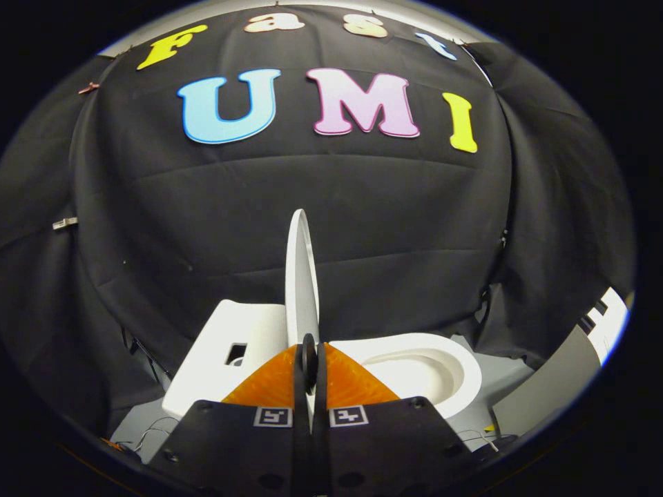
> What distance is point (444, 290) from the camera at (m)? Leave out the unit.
0.903
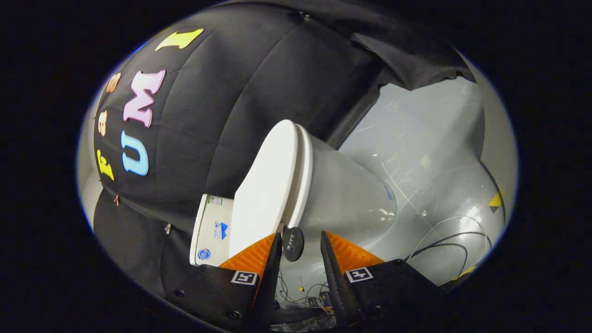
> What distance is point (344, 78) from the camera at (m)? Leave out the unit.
0.582
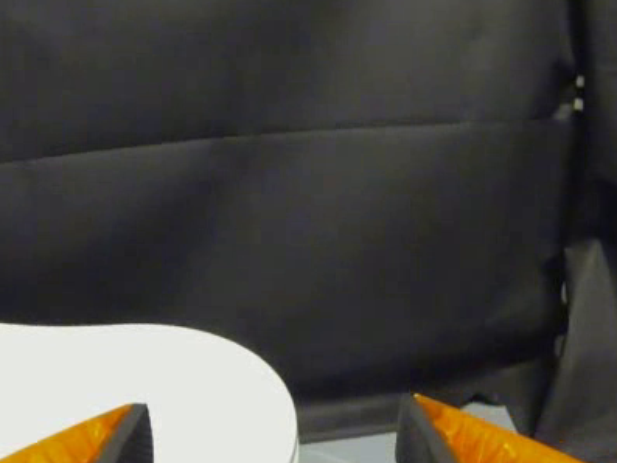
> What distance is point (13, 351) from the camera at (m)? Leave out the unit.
0.396
